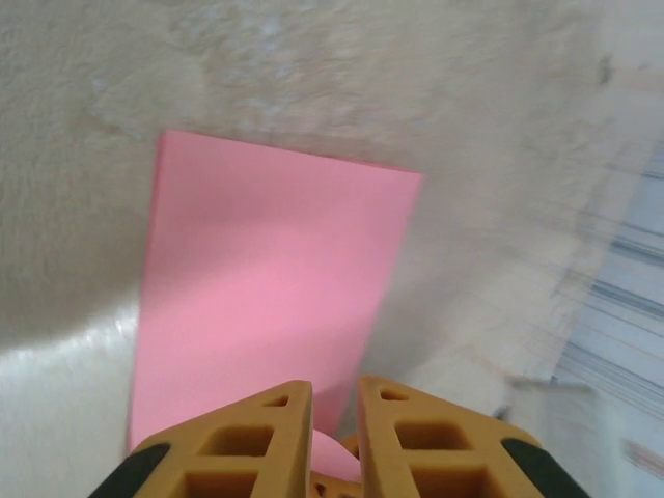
Pointing the fingers straight at the pink paper at pixel (273, 246) calls for a shift of 2 centimeters left and 2 centimeters up.
The axial distance from the jaws to the pink paper at pixel (273, 246) is 4 centimeters.
